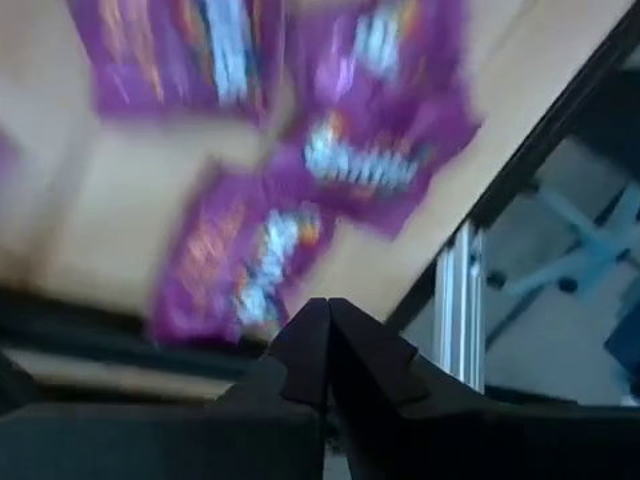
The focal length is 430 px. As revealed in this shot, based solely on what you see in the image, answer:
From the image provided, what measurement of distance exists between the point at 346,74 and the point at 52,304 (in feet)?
0.549

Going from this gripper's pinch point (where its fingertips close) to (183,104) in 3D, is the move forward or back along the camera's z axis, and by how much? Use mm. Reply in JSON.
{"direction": "forward", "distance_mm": 58}

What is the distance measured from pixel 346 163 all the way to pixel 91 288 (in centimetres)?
13.6

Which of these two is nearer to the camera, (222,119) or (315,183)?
(222,119)

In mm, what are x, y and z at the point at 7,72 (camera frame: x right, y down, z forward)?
(-108, -58, 141)

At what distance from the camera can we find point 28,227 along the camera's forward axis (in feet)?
0.565

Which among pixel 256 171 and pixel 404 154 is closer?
pixel 256 171

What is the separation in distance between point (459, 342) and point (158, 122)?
18.8cm

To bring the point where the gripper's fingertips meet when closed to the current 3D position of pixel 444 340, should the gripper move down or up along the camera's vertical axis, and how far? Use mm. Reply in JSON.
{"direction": "down", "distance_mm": 36}

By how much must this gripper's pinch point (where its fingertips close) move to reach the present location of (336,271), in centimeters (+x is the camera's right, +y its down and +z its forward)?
(0.6, -0.2, 13.8)

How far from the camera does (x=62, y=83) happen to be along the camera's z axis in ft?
0.487

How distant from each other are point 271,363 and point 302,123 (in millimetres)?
140

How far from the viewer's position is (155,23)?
0.149 m

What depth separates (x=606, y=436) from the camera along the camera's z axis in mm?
37

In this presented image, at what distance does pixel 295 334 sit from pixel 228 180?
0.126 meters

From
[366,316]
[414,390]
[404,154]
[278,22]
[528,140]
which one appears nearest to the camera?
[414,390]

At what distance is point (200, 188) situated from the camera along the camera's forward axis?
0.625ft

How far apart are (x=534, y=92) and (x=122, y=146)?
0.655 ft

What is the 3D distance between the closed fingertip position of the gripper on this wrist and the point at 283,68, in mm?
111

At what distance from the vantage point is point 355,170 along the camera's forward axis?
21.4 centimetres

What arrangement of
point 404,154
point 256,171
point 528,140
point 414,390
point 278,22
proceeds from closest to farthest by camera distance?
point 414,390
point 278,22
point 256,171
point 404,154
point 528,140

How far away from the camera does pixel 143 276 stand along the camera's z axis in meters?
0.205

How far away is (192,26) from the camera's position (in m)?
0.154

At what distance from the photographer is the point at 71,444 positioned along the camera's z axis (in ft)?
0.111

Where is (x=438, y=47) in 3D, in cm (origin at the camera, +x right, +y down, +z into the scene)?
(5.1, -8.4, 19.2)

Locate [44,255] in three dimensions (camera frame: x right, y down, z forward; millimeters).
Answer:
(-121, 7, 182)
